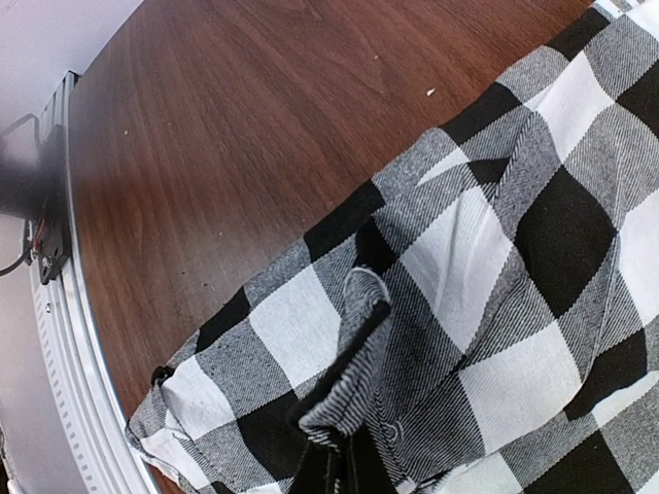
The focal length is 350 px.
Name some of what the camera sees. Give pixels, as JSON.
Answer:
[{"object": "checked cloth", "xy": [355, 341]}]

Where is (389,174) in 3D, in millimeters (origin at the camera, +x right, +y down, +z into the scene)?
(24, -30, 147)

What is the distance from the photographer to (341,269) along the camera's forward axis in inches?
5.61

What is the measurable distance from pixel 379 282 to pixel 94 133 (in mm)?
328

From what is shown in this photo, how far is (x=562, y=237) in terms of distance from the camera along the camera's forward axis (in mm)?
108

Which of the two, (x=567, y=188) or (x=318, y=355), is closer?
(x=567, y=188)

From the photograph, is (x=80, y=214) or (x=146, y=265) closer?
(x=146, y=265)

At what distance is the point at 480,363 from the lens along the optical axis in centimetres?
11.3

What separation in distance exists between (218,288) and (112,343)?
12.2 cm

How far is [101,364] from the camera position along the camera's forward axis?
0.739ft

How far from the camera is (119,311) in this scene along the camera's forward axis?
0.222 meters

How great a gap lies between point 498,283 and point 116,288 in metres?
0.249

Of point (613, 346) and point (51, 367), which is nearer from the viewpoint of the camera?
point (613, 346)

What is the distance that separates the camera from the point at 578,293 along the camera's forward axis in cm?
10.3

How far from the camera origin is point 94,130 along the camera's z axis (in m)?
0.286

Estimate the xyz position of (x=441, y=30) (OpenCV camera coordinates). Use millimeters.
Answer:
(56, -114, 155)

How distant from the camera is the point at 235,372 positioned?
0.155 m

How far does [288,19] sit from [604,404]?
0.895 feet
